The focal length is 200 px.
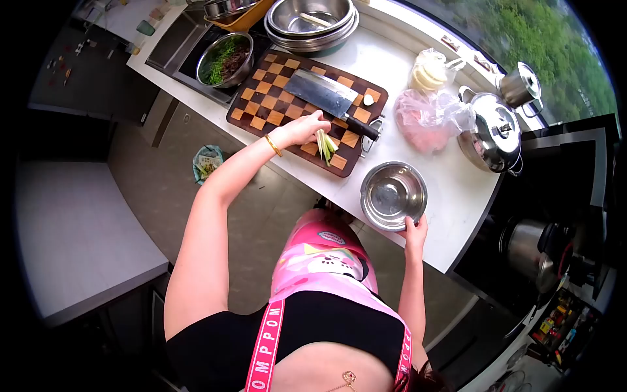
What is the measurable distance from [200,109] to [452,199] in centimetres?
91.5

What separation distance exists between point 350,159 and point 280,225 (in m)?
0.941

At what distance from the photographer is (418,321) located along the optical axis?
337mm

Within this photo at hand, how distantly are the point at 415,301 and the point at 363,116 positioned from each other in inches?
19.14

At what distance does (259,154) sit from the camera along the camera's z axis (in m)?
0.374

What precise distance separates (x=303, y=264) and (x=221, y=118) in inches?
21.16

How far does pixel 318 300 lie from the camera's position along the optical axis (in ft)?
0.776

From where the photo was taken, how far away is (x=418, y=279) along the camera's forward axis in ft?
1.271

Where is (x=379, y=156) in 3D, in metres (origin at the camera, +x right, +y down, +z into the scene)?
(0.164, -0.095, 0.552)

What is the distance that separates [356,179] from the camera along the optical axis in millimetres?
559

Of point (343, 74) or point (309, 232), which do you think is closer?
point (343, 74)

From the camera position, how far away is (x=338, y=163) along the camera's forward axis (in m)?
0.531

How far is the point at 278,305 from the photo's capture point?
0.222m

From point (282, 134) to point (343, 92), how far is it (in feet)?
0.756

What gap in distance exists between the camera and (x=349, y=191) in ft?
1.846

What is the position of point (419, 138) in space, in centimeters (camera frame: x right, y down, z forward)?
(27.1, -14.2, 49.7)

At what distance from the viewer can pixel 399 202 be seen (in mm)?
544

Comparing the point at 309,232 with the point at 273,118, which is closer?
the point at 273,118

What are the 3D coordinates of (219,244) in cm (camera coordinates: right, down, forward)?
(-14.5, 7.8, 25.0)

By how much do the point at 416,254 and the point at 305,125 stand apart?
394mm
